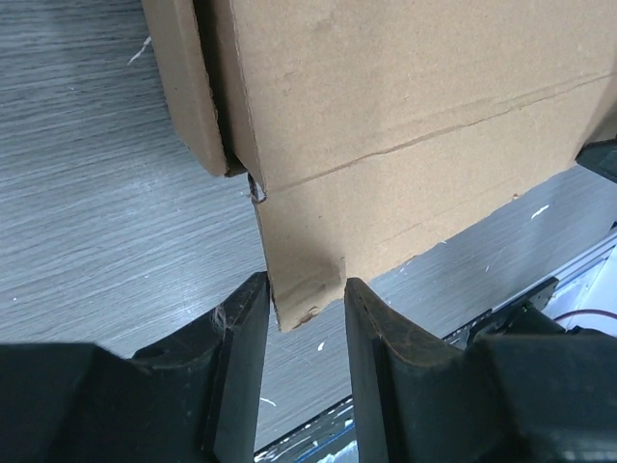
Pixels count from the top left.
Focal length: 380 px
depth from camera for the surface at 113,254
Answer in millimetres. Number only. 189
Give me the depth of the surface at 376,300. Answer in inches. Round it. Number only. 4
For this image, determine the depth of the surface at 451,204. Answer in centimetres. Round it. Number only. 16
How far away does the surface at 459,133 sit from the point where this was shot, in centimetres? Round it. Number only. 14
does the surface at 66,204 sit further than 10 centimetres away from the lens yes
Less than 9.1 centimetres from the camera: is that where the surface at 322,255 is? no
